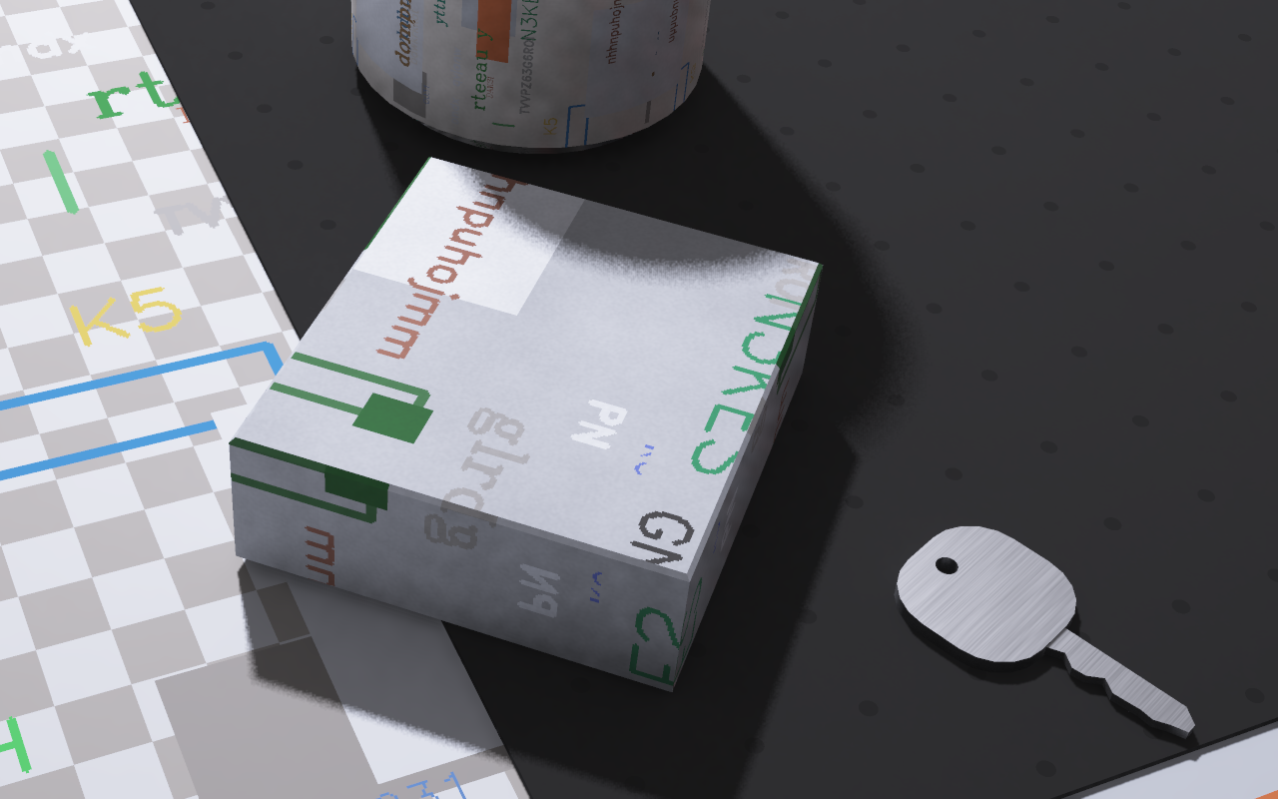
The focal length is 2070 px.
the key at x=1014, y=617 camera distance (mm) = 350
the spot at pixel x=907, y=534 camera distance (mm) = 366
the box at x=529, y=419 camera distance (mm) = 338
